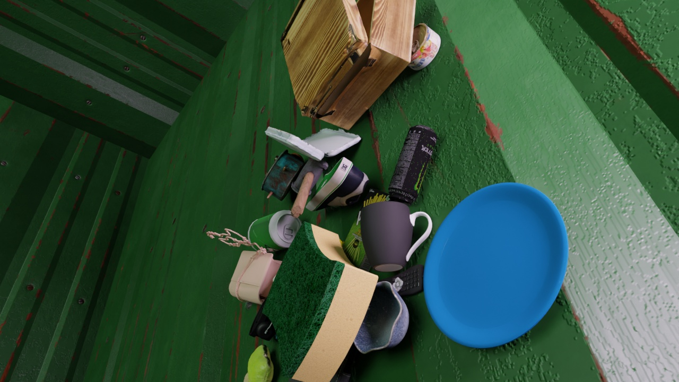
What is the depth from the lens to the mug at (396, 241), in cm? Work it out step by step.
Edges: (360, 225), (432, 225)
True size parallel to the image plane ~ 11.9 cm
Size in the image = 432 - 360 = 72 px
Focal length ~ 490 px
Depth = focal length * true size / size in the image = 490 * 11.9 / 72 = 81.0 cm
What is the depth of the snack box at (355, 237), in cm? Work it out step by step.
Edges: (374, 189), (353, 265)
True size parallel to the image plane ~ 14.6 cm
Size in the image = sqrt((374 - 353)**2 + (265 - 189)**2) = 79 px
Depth = focal length * true size / size in the image = 490 * 14.6 / 79 = 90.6 cm
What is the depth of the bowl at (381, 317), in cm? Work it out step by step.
Edges: (392, 283), (364, 354)
True size parallel to the image plane ~ 11.6 cm
Size in the image = sqrt((392 - 364)**2 + (354 - 283)**2) = 76 px
Depth = focal length * true size / size in the image = 490 * 11.6 / 76 = 74.8 cm
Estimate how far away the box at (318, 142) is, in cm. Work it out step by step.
Edges: (266, 135), (361, 137)
True size parallel to the image plane ~ 22.2 cm
Size in the image = sqrt((361 - 266)**2 + (137 - 135)**2) = 95 px
Depth = focal length * true size / size in the image = 490 * 22.2 / 95 = 114.5 cm
